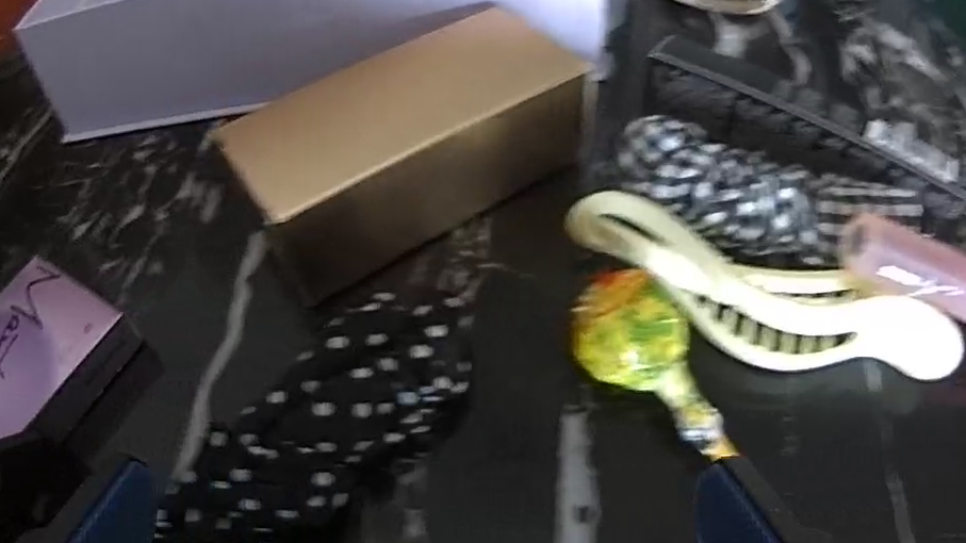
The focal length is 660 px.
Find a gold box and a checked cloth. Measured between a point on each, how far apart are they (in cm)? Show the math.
Gold box: pixel (409, 163), depth ≈ 16.3 cm
Checked cloth: pixel (739, 179), depth ≈ 15.7 cm
Difference across the image ≈ 8.6 cm
Depth difference = 16.3 − 15.7 = 0.6 cm
Total distance = √(difference across the image² + depth difference²) = √(8.6² + 0.6²) = 8.6 cm
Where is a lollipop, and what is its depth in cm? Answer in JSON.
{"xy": [638, 355], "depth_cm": 13.9}
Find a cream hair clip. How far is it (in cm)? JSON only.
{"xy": [760, 312], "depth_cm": 14.0}
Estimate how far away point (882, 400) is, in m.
0.140
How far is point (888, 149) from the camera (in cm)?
16.2
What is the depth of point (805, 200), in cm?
15.4
